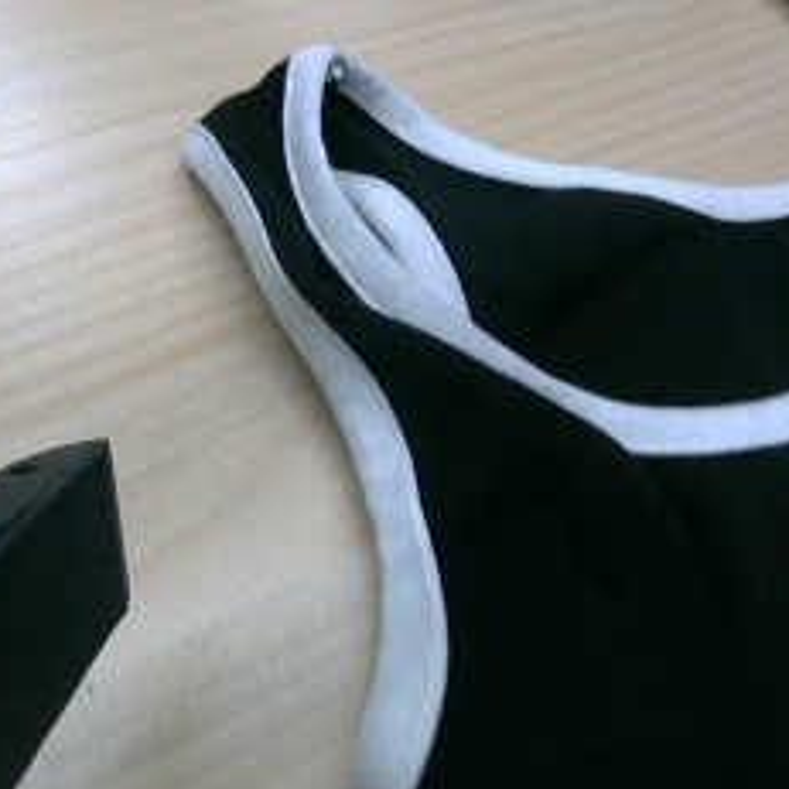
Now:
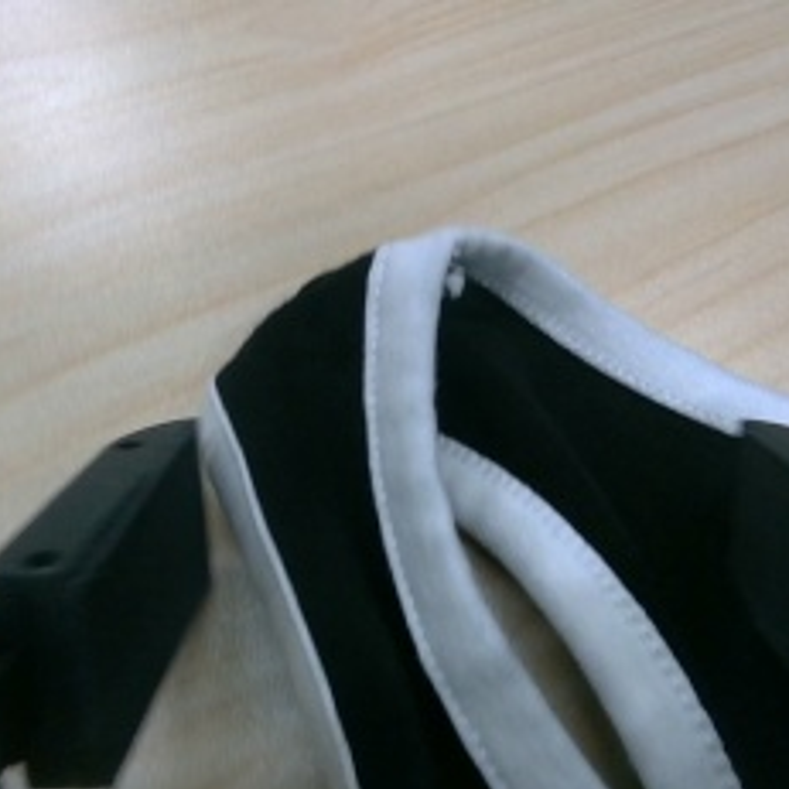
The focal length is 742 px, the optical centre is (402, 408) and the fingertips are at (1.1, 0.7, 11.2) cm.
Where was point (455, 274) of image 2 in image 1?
[335, 68]
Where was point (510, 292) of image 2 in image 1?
[377, 110]
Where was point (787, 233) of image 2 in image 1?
[545, 88]
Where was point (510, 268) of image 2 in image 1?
[375, 91]
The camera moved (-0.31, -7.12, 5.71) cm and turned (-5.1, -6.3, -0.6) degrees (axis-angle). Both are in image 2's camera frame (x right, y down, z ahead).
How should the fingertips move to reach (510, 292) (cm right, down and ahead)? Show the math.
Same point in image 1: (377, 110)
Lens distortion: small
Corrected for the turn = (377, 110) rotated by (5.1, 6.3, 0.6) degrees = (463, 29)
Disparity in y = 29 - 292 = -263 px
Pixels from centre = 29 - 408 = -379 px
Depth = (focal length · move down - pixels from centre · move ahead) / disparity = (742 · (-7.12) - (-379) · 5.71) / (-263) = (-5283.04 - (-2164.09)) / (-263) = -3118.95 / (-263) = 11.9 cm
Right of the camera = (x - centre x) · depth / focal length = (510 - 402) · 11.9 / 742 = 1.7 cm
Down from the camera = (y - centre y) · depth / focal length = (292 - 408) · 11.9 / 742 = -1.9 cm
From the fingertips = (right, down, depth) - fingertips = (1.7, -1.9, 11.9) - (1.1, 0.7, 11.2) = (0.6, -2.6, 0.7) cm
If I closed now, would that point be between the fingertips? no
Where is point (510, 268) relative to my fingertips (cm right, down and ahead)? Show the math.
Same point in image 1: (375, 91)
Lens distortion: small
Corrected for the turn = (375, 91) rotated by (5.1, 6.3, 0.6) degrees = (461, 9)
Disparity in y = 9 - 268 = -259 px
Pixels from centre = 9 - 408 = -399 px
Depth = (focal length · move down - pixels from centre · move ahead) / disparity = (742 · (-7.12) - (-399) · 5.71) / (-259) = (-5283.04 - (-2278.29)) / (-259) = -3004.75 / (-259) = 11.6 cm
Right of the camera = (x - centre x) · depth / focal length = (510 - 402) · 11.6 / 742 = 1.7 cm
Down from the camera = (y - centre y) · depth / focal length = (268 - 408) · 11.6 / 742 = -2.2 cm
From the fingertips = (right, down, depth) - fingertips = (1.7, -2.2, 11.6) - (1.1, 0.7, 11.2) = (0.6, -2.9, 0.4) cm
If I closed now, would that point be between the fingertips? no
